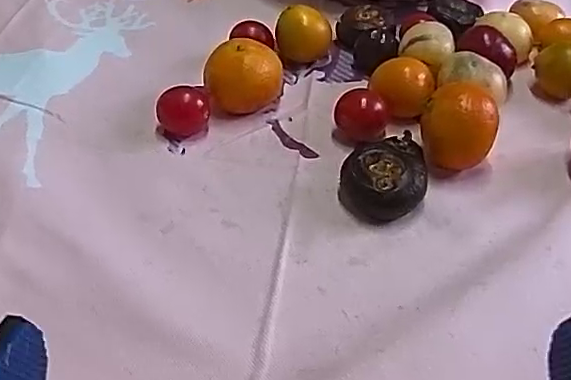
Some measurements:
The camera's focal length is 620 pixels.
If I add a logo on one half, which half makes it overlap the large orange at 463,113, right or left? right
In a left-right flipped copy of this picture, which side would the large orange at 463,113 be on relative to the red tomato at 185,104, right or left? left
Is the red tomato at 185,104 lost if only the right half of the frame is kept? yes
